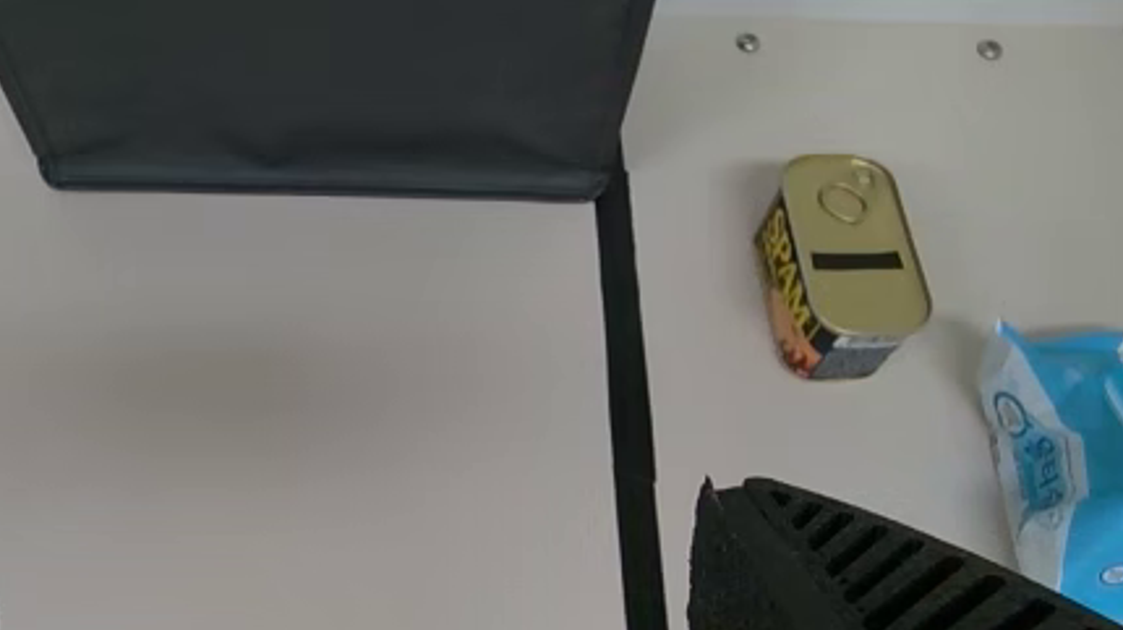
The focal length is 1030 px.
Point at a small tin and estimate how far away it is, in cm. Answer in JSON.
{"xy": [834, 244], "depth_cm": 47.3}
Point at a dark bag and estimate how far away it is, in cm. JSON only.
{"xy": [212, 3], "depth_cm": 43.8}
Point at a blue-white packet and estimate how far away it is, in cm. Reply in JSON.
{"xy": [1111, 461], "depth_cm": 41.5}
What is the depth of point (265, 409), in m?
0.487
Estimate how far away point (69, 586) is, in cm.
44.9
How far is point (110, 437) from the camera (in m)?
0.480
